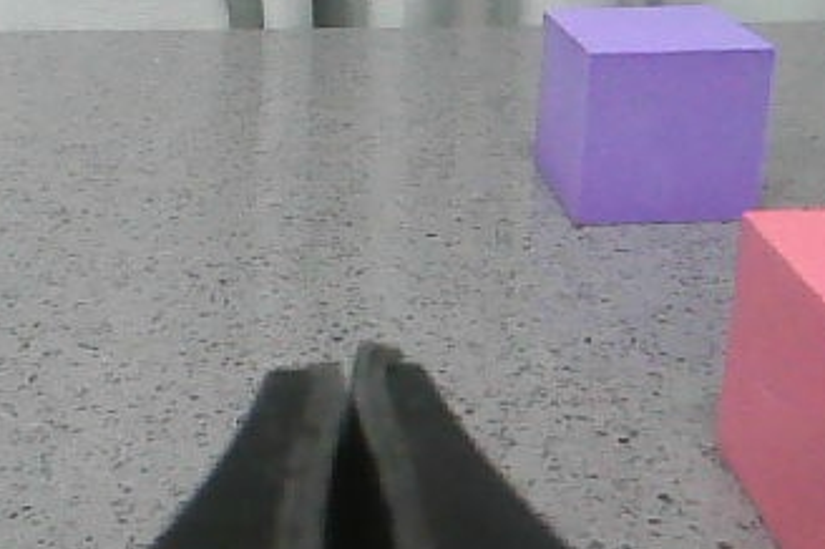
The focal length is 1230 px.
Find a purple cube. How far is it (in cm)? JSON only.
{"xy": [655, 91], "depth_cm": 39.5}
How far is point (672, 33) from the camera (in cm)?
41.2
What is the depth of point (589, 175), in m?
0.404
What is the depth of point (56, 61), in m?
0.597
